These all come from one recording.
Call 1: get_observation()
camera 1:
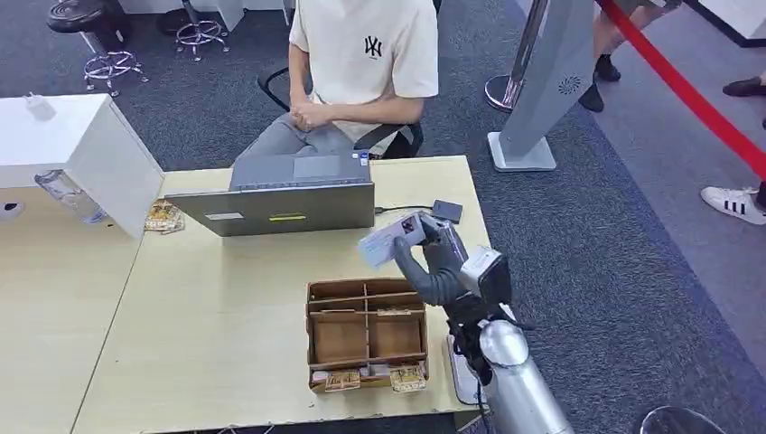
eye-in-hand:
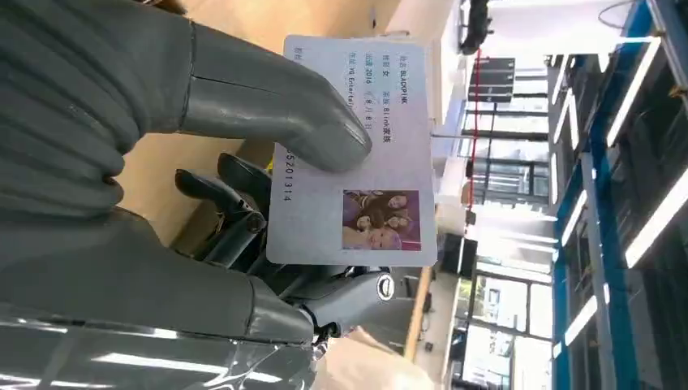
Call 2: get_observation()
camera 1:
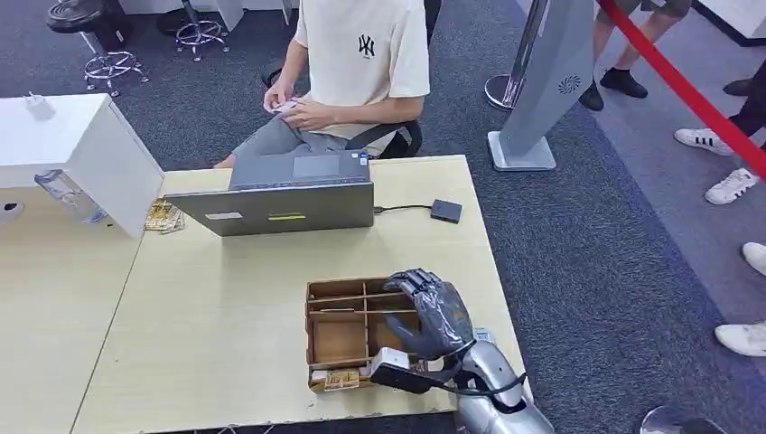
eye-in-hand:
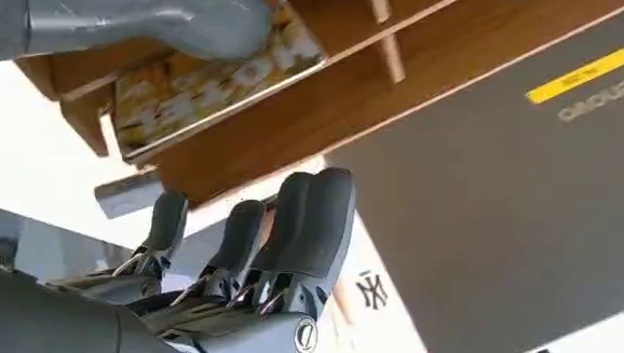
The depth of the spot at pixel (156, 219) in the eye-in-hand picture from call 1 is 43.5 centimeters.
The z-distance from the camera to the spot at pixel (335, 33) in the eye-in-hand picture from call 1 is 74.4 centimeters.
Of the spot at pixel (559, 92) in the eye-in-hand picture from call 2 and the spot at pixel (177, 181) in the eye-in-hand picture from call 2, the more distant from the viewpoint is the spot at pixel (559, 92) in the eye-in-hand picture from call 2.
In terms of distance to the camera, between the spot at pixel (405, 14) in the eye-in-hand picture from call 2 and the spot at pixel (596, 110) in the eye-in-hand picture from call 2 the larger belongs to the spot at pixel (596, 110) in the eye-in-hand picture from call 2.
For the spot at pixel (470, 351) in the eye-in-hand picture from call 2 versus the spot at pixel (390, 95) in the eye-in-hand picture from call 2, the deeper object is the spot at pixel (470, 351) in the eye-in-hand picture from call 2.
